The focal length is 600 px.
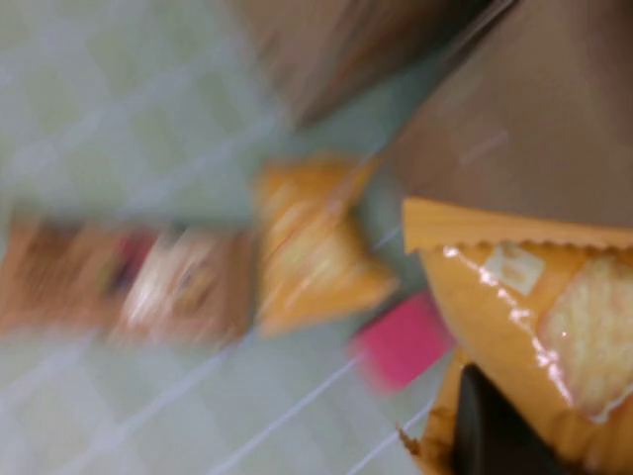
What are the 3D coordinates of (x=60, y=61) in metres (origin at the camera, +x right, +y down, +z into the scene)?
(-0.143, -0.106, 0.341)

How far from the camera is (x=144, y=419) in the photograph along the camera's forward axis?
1.096 feet

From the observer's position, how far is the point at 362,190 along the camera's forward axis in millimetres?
380

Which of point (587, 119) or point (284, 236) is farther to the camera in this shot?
point (284, 236)

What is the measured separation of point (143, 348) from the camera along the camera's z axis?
33.8 cm

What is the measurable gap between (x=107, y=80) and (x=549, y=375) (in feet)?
1.06

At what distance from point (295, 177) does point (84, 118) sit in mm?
123

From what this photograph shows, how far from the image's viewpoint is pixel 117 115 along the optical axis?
0.35 meters

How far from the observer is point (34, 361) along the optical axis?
0.32m

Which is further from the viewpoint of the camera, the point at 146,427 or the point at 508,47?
the point at 146,427

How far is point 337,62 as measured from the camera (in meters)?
0.28

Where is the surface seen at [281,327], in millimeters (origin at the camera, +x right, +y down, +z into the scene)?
(-19, 44, 349)

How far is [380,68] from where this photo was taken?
0.35 meters

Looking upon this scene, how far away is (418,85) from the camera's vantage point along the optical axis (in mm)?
397

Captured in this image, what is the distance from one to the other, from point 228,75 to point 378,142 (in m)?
0.10

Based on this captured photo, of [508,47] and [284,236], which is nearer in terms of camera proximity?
[508,47]

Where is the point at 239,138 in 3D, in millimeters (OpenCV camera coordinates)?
(-45, -68, 364)

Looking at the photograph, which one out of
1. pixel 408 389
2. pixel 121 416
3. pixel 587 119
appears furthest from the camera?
pixel 408 389

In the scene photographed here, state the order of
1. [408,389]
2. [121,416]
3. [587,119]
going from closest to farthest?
[587,119], [121,416], [408,389]

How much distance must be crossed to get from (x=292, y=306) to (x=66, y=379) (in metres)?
0.13

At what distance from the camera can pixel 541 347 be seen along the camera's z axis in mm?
83

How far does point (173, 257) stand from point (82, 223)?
5.6 cm

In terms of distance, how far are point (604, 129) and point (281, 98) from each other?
0.20 m
